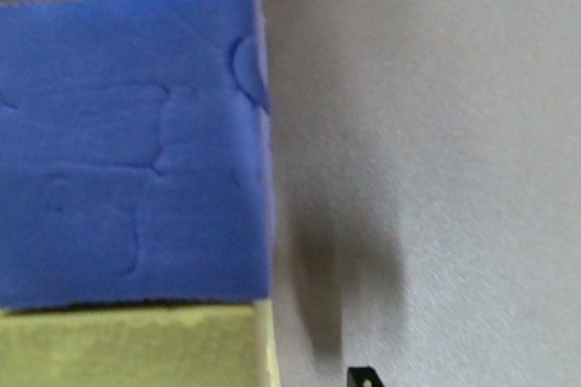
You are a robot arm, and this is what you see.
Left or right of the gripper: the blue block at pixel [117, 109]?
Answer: Left
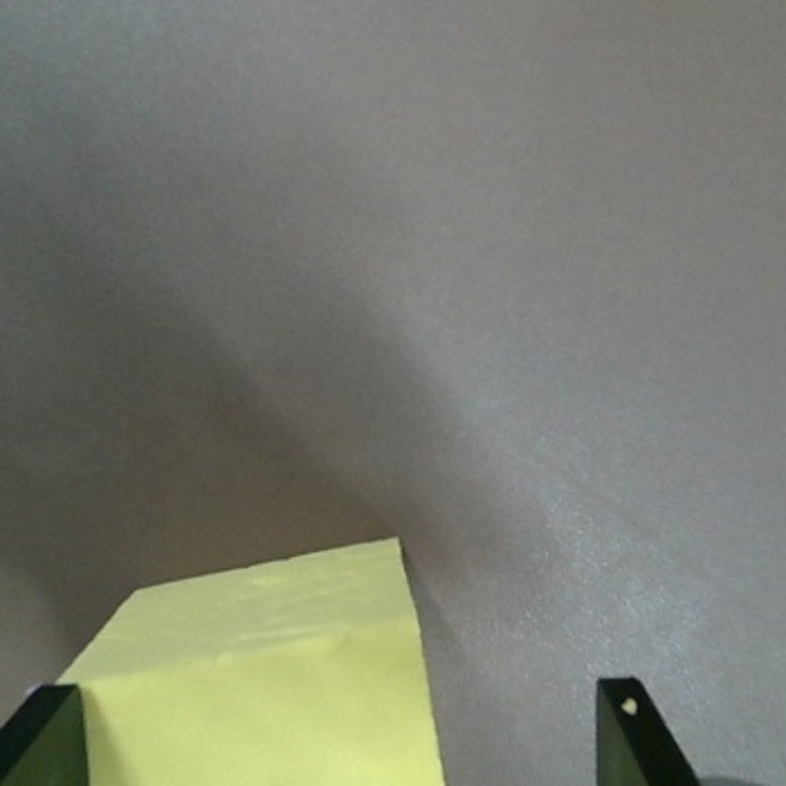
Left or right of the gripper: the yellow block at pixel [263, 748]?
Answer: Left
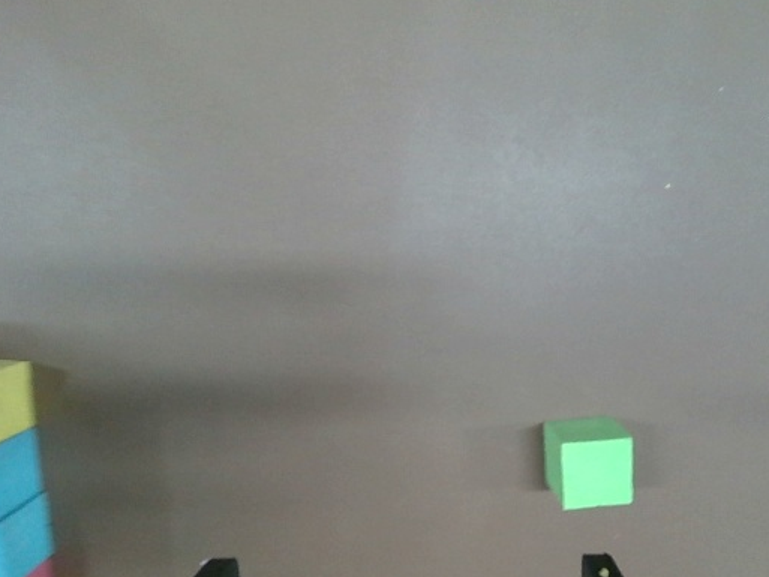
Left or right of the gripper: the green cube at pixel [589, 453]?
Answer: Right
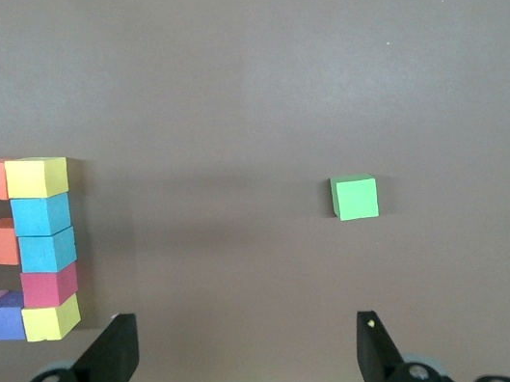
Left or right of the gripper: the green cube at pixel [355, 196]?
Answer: Right
